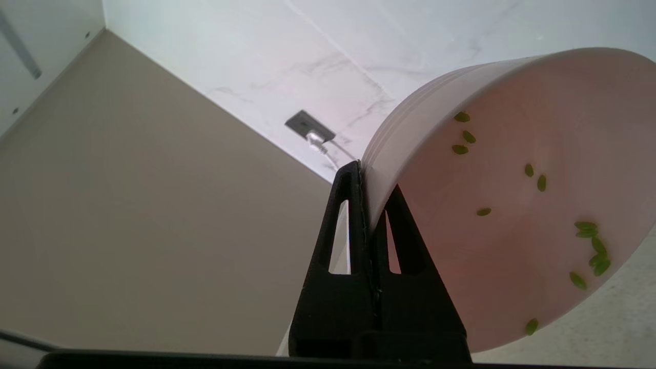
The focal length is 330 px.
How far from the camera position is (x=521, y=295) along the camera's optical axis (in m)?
0.173

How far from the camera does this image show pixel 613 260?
0.496 ft

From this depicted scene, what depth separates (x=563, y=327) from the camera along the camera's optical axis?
42.1 cm

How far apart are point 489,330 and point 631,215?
83mm

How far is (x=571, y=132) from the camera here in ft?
0.505

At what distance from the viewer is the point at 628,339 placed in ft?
1.212

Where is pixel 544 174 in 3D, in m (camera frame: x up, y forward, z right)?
(0.008, 0.173, 0.112)

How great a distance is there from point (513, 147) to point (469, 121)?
2.9 cm

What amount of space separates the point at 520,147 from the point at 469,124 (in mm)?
31

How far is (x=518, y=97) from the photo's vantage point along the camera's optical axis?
156mm

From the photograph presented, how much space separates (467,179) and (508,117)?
0.121 ft

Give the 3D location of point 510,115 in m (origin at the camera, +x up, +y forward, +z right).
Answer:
(0.036, 0.164, 0.089)

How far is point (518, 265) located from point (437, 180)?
0.064 meters

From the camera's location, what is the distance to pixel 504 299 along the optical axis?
176 mm

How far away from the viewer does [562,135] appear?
0.519 feet

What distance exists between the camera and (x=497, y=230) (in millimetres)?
189

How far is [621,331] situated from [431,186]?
0.377 m

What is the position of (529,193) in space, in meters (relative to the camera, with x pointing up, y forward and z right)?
(-0.002, 0.180, 0.108)
